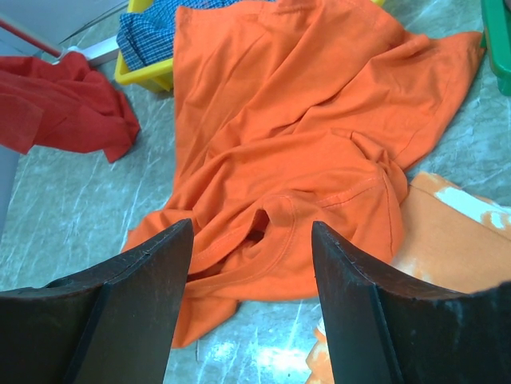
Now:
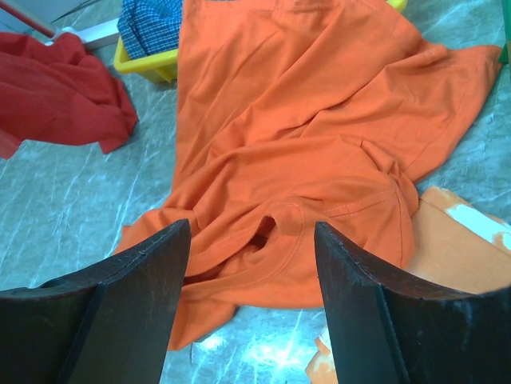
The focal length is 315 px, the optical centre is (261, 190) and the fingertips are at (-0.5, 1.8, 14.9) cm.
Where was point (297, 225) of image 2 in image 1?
[289, 215]
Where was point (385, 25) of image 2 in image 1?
[366, 19]
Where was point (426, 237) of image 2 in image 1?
[416, 221]
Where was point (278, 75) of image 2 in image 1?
[268, 75]
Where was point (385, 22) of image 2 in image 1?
[366, 17]
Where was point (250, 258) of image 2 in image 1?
[248, 252]
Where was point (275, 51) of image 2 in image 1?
[263, 53]
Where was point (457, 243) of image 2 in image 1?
[446, 225]
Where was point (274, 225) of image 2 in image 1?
[267, 218]
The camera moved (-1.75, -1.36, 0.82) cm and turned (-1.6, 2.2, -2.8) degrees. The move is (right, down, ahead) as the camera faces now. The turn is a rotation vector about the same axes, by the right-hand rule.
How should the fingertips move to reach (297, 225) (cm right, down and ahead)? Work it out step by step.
Same point in image 1: (289, 215)
Lens distortion: small
With the camera's turn undone = (289, 215) rotated by (1.6, -2.2, 2.8) degrees = (276, 207)
Shift in x = 276 − 297 = -21 px
Pixels from centre = 276 − 261 = 15 px
Depth = (focal length × move right − pixels from centre × move ahead) ÷ shift = (315 × (-1.75) − 15 × 0.82) ÷ (-21) = (-551.25 − 12.3) ÷ (-21) = -563.55 ÷ (-21) = 26.8 cm
Right of the camera = (x − centre x) × depth ÷ focal length = (297 − 261) × 26.8 ÷ 315 = 3.1 cm
Down from the camera = (y − centre y) × depth ÷ focal length = (225 − 190) × 26.8 ÷ 315 = 3.0 cm
Offset = (right, down, depth) − fingertips = (3.1, 3.0, 26.8) − (-0.5, 1.8, 14.9) = (3.6, 1.2, 11.9) cm
Between the fingers? no
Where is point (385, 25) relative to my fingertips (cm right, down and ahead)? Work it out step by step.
Same point in image 1: (366, 19)
Lens distortion: small
With the camera's turn undone = (366, 19) rotated by (1.6, -2.2, 2.8) degrees = (363, 15)
Shift in x = 363 − 385 = -22 px
Pixels from centre = 363 − 261 = 102 px
Depth = (focal length × move right − pixels from centre × move ahead) ÷ shift = (315 × (-1.75) − 102 × 0.82) ÷ (-22) = (-551.25 − 83.64) ÷ (-22) = -634.89 ÷ (-22) = 28.9 cm
Right of the camera ≈ 11.5 cm
Down from the camera ≈ -15.3 cm
Offset = (right, down, depth) − fingertips = (11.5, -15.3, 28.9) − (-0.5, 1.8, 14.9) = (12.0, -17.1, 14.0) cm
Between the fingers? no
